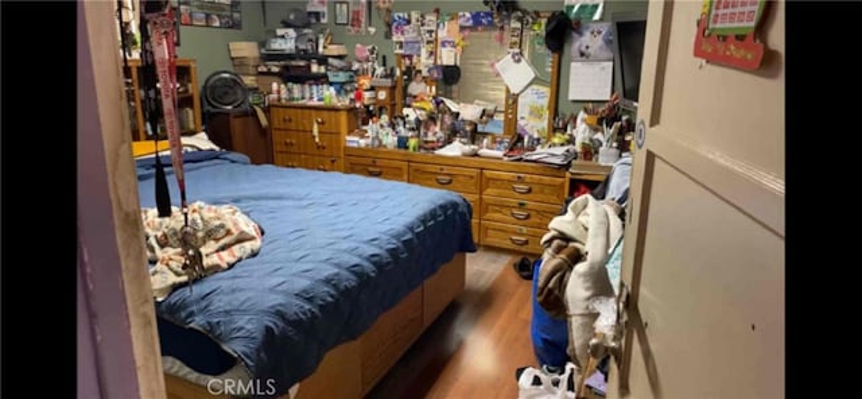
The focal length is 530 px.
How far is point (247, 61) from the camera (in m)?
4.74
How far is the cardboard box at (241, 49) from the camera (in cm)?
469.1
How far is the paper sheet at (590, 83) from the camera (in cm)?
383.0
